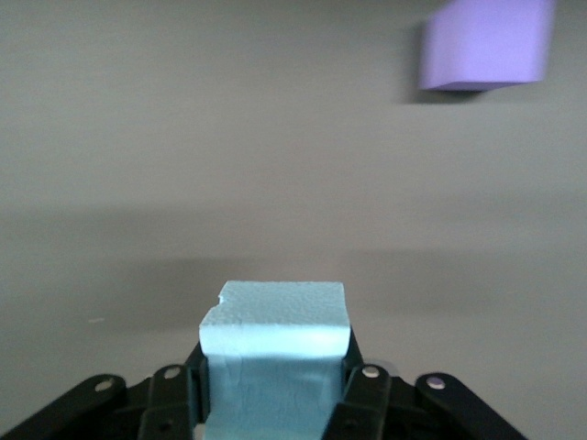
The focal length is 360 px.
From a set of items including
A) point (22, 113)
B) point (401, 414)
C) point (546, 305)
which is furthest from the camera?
point (546, 305)

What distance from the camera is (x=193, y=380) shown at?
11.8 centimetres

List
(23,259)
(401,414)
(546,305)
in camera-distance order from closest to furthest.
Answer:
(401,414), (23,259), (546,305)

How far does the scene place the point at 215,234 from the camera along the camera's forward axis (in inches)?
13.40

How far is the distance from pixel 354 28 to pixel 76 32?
0.764 ft

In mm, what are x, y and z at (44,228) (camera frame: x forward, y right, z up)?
(332, -237, -7)

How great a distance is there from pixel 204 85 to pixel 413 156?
198 millimetres

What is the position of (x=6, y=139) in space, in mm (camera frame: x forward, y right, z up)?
(311, -255, 72)

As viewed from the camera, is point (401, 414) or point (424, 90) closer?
point (401, 414)

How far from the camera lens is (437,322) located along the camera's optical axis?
0.38 m

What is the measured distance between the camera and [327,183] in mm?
333

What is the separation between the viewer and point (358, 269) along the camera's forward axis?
1.168 ft

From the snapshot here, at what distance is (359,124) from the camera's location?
0.32 m

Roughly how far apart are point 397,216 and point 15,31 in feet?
1.20

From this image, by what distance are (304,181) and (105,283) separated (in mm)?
220

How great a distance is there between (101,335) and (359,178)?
305mm

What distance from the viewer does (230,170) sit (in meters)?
0.33

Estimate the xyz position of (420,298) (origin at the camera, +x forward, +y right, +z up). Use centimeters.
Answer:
(36.7, 12.9, -8.0)

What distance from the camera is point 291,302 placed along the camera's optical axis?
0.17 meters

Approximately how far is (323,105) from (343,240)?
0.419 ft

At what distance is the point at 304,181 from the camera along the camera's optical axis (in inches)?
13.06

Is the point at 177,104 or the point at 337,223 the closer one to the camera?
the point at 177,104
